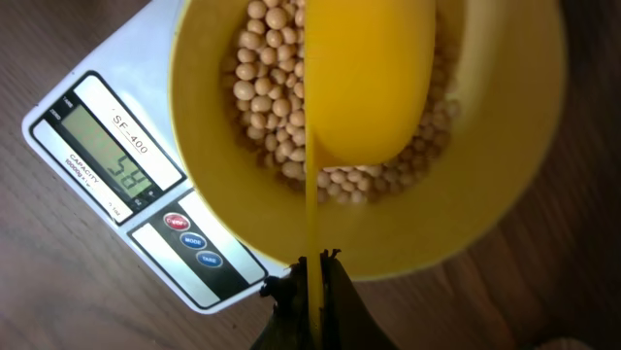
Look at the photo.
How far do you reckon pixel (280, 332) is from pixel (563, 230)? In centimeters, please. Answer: 22.4 centimeters
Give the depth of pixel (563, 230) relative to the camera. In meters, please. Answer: 0.204 meters
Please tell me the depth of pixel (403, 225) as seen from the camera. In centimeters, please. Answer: 12.8 centimeters
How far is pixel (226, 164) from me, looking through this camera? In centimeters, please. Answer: 11.7 centimeters
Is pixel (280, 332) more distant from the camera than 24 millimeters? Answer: Yes
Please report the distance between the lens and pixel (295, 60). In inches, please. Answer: 4.7 inches
